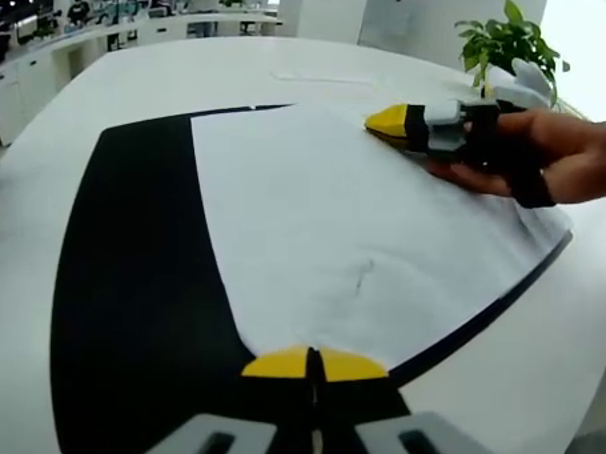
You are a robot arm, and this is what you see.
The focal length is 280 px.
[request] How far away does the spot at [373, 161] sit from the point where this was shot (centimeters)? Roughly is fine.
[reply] It's 25 centimeters away.
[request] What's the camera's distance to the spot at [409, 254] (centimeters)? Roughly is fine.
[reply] Close to 17 centimeters.
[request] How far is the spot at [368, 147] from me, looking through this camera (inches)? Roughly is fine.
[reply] Roughly 10 inches from the viewpoint.
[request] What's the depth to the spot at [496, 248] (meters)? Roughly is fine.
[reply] 0.18 meters, roughly.
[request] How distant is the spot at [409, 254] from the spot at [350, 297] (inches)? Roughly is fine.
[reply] Just about 2 inches.
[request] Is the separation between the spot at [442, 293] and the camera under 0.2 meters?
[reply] yes
